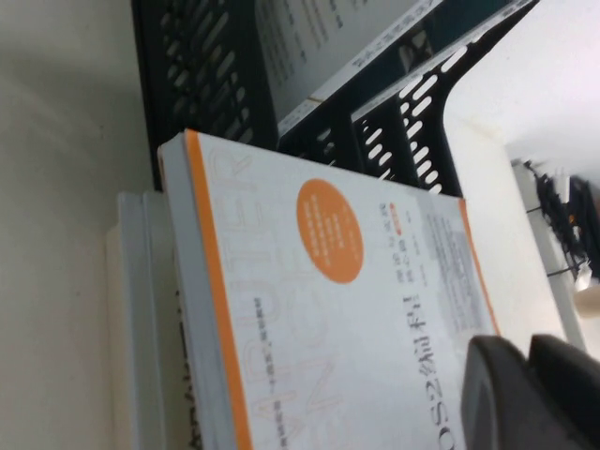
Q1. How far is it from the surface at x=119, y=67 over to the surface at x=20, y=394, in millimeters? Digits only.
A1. 231

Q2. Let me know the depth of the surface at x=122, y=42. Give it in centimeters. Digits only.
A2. 40.9

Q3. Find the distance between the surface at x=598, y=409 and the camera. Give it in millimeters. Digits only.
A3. 89

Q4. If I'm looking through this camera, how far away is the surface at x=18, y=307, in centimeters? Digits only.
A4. 28.4

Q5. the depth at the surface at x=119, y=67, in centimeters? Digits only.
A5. 39.8

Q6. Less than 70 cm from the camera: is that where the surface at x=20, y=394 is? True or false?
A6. true

